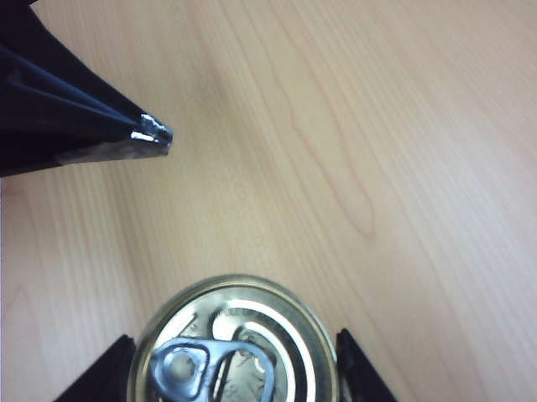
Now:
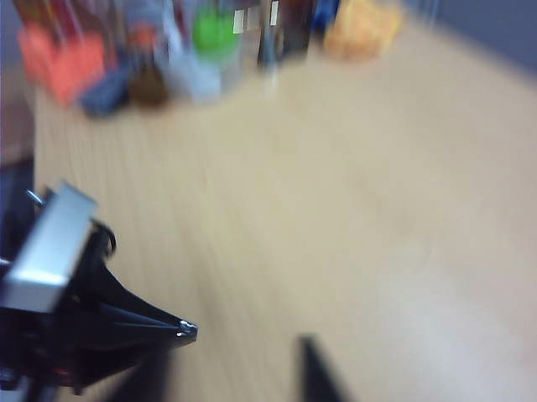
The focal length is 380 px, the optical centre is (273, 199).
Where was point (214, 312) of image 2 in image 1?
[221, 70]
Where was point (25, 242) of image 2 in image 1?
moved
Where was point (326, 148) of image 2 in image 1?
out of view
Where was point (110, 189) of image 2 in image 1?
out of view
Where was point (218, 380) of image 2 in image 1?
[225, 152]
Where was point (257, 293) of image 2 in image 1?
[284, 48]
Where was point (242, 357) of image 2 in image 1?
[260, 126]
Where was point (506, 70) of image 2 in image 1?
out of view
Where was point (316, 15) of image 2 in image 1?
out of view
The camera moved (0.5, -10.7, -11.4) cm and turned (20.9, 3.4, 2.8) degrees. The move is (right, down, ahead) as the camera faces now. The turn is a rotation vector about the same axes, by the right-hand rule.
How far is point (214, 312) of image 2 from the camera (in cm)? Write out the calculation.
Same point in image 1: (221, 70)
Lens distortion: small
Corrected for the turn = (221, 70) rotated by (-20.9, -3.4, -2.8) degrees = (198, 216)
Shift in y = 216 - 312 = -96 px
Pixels from centre = 216 - 199 = 17 px
Depth = (focal length * move down - pixels from centre * move ahead) / shift = (380 * (-10.7) - 17 * (-11.4)) / (-96) = (-4066 - (-193.8)) / (-96) = -3872.2 / (-96) = 40.3 cm
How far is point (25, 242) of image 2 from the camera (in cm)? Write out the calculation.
Same point in image 1: it moved, so can't triangulate
Depth by eye ~ 18.7 cm
